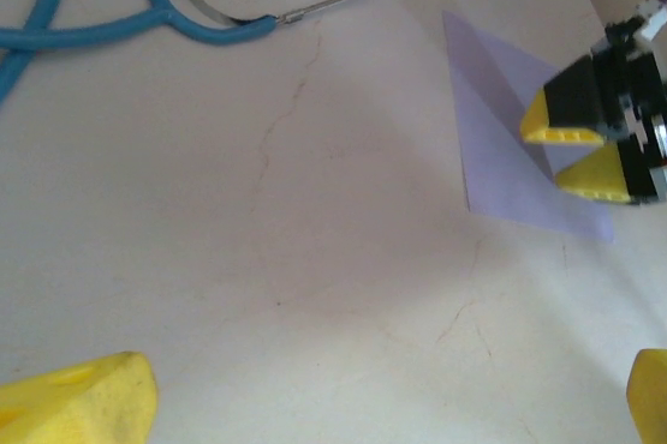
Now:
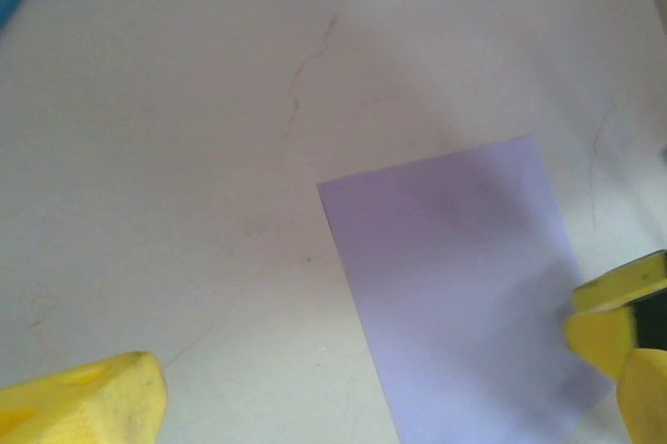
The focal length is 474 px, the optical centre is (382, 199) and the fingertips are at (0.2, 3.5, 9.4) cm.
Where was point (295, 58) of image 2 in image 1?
[265, 119]
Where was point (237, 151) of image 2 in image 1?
[210, 206]
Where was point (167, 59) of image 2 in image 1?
[147, 125]
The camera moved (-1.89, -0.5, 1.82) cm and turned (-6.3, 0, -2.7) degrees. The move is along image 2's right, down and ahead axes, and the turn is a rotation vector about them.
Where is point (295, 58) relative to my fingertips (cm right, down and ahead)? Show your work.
Match in image 1: (265, 119)
Lens distortion: small
With the camera's turn undone = (265, 119) rotated by (6.3, 0, 2.7) degrees = (267, 59)
Disparity in x = 267 − 295 = -28 px
Pixels from centre = 267 − 382 = -115 px
Depth = (focal length × move right − pixels from centre × move ahead) / disparity = (474 × (-1.89) − (-115) × 1.82) / (-28) = (-895.86 − (-209.3)) / (-28) = -686.56 / (-28) = 24.5 cm
Right of the camera ≈ -4.6 cm
Down from the camera ≈ -7.4 cm
From the fingertips = (right, down, depth) − fingertips = (-4.6, -7.4, 24.5) − (0.2, 3.5, 9.4) = (-4.8, -10.9, 15.1) cm
Is that point where the fingertips would close? no
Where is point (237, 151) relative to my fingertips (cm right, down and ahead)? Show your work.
Match in image 1: (210, 206)
Lens distortion: small
With the camera's turn undone = (210, 206) rotated by (6.3, 0, 2.7) degrees = (210, 146)
Disparity in x = 210 − 237 = -27 px
Pixels from centre = 210 − 382 = -172 px
Depth = (focal length × move right − pixels from centre × move ahead) / disparity = (474 × (-1.89) − (-172) × 1.82) / (-27) = (-895.86 − (-313.04)) / (-27) = -582.82 / (-27) = 21.6 cm
Right of the camera = (x − centre x) × depth / focal length = (237 − 382) × 21.6 / 474 = -6.6 cm
Down from the camera = (y − centre y) × depth / focal length = (151 − 199) × 21.6 / 474 = -2.2 cm
From the fingertips = (right, down, depth) − fingertips = (-6.6, -2.2, 21.6) − (0.2, 3.5, 9.4) = (-6.8, -5.7, 12.2) cm
Is that point where the fingertips would close? no
